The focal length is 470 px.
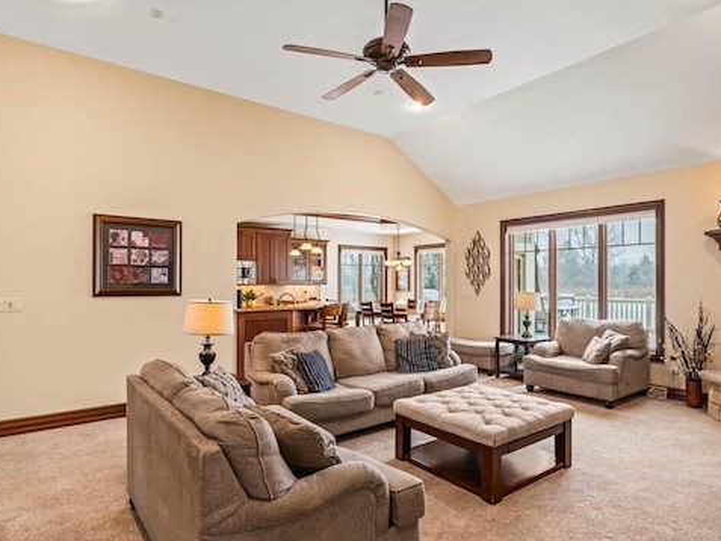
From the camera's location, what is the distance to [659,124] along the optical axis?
4.82 m

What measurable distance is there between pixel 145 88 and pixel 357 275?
25.5ft

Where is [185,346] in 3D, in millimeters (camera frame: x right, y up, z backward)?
(-1904, -844, -5202)

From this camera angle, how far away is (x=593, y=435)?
13.0 feet

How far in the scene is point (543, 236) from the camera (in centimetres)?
694

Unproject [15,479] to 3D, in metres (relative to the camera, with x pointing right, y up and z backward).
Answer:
(-2.36, -1.45, -3.32)

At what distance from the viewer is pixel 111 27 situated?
4.07 meters

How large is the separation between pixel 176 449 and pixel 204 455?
341mm

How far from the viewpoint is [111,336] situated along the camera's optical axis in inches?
190

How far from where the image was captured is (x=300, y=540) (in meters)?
1.78

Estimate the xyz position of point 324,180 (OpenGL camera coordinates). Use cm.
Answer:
(-46, 118, -624)

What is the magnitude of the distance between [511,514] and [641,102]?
13.8ft

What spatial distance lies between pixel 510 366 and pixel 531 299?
1.14m

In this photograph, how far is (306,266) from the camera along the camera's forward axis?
11108 mm

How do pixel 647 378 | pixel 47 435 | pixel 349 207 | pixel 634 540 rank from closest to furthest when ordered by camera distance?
pixel 634 540 < pixel 47 435 < pixel 647 378 < pixel 349 207

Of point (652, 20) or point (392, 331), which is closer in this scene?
point (652, 20)

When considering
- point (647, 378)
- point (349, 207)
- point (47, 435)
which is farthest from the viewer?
point (349, 207)

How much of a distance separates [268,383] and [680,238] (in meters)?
4.92

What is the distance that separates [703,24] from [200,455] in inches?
181

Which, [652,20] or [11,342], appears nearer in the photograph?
[652,20]

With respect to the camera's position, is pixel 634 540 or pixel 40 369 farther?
pixel 40 369

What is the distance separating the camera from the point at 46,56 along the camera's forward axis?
179 inches

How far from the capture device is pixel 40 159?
4516 millimetres
